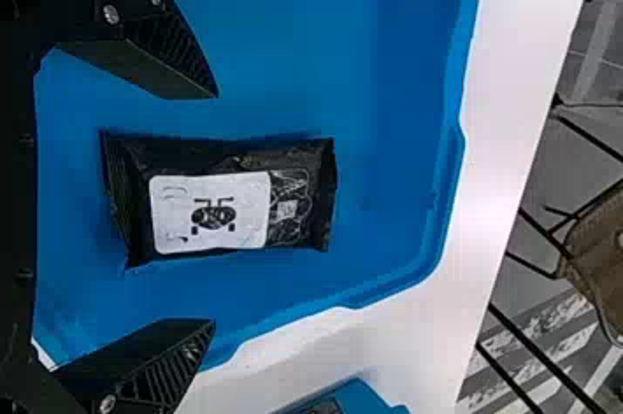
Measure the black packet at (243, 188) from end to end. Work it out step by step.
Real span ≈ 13.5 cm
Edge pixels: (111, 200), (335, 181)
Apparent span = √((335 - 111)² + (200 - 181)²) = 225 px
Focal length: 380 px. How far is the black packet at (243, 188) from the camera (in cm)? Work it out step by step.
Depth = focal length · real span / apparent span = 380 · 13.5 / 225 = 22.8 cm
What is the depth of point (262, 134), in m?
0.252
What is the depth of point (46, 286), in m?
0.212
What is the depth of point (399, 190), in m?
0.286
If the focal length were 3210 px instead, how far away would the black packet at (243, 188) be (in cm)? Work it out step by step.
Depth = focal length · real span / apparent span = 3210 · 13.5 / 225 = 192.6 cm
